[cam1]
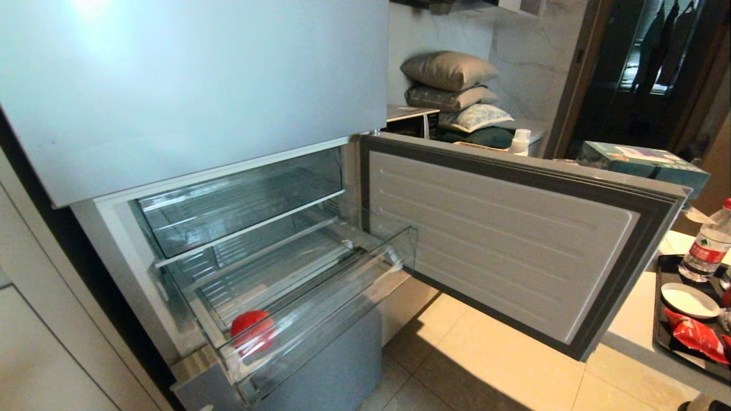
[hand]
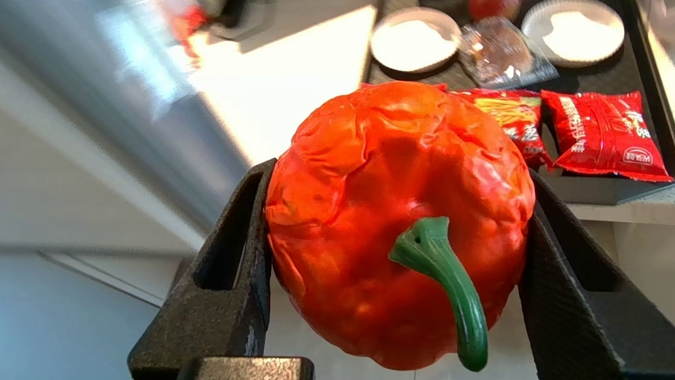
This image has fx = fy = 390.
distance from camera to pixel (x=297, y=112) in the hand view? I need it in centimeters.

50.0 cm

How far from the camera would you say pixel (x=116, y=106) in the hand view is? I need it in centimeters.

28.2 cm

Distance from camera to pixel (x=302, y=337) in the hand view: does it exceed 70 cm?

yes

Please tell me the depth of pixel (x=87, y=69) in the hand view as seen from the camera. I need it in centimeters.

25.9 cm

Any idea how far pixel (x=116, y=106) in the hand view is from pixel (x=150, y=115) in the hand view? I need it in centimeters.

2.5 cm

